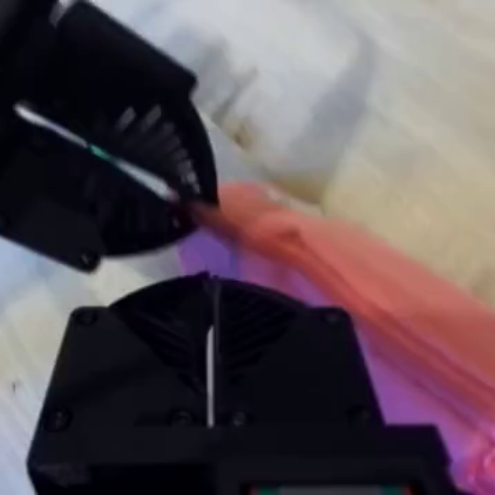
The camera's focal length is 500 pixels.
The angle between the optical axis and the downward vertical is 15°.
